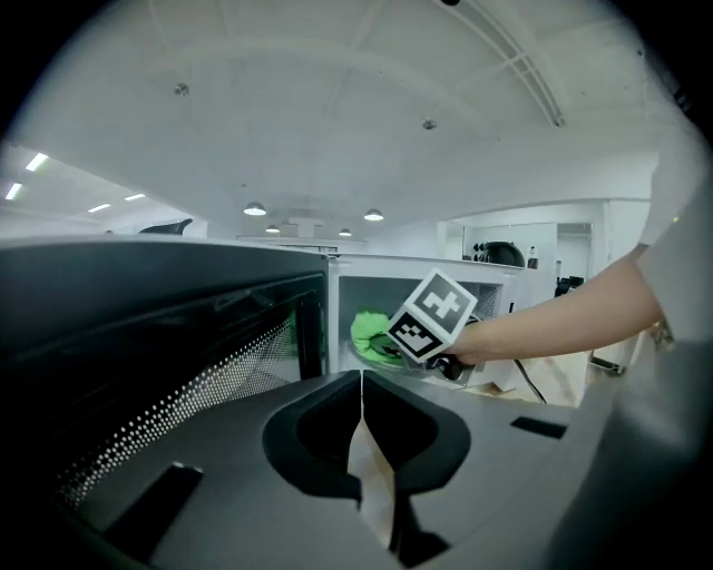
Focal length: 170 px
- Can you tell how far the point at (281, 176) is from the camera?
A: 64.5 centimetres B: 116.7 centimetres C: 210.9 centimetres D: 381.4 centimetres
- D: 381.4 centimetres
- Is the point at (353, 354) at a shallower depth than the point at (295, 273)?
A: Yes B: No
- B: No
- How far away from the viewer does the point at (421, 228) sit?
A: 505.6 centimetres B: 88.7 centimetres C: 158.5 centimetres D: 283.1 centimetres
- A: 505.6 centimetres
